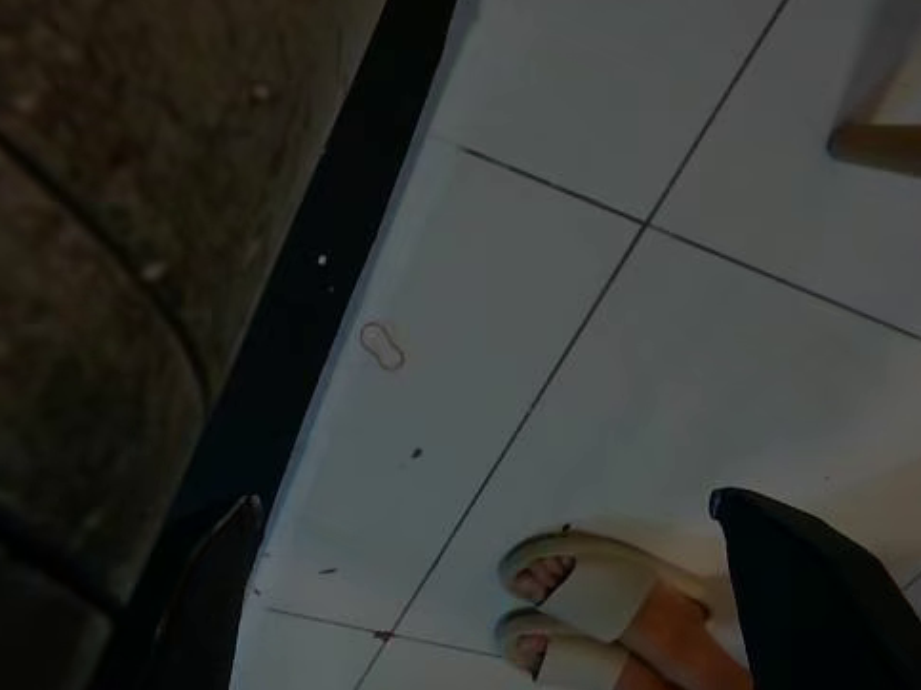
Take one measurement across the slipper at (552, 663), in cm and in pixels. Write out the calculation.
True size ~ 6.9 cm
Edge pixels: (544, 684), (568, 628)
Apparent size = sqrt((568 - 544)**2 + (684 - 628)**2) = 61 px
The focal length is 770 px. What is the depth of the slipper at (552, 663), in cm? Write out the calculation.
Distance from the camera = focal length * true size / apparent size = 770 * 6.9 / 61 = 87.1 cm
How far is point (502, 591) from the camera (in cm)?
81.1
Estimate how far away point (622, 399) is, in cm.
67.0
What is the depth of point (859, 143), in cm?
53.5
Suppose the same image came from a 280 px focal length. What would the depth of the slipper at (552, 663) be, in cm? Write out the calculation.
Distance from the camera = focal length * true size / apparent size = 280 * 6.9 / 61 = 31.7 cm
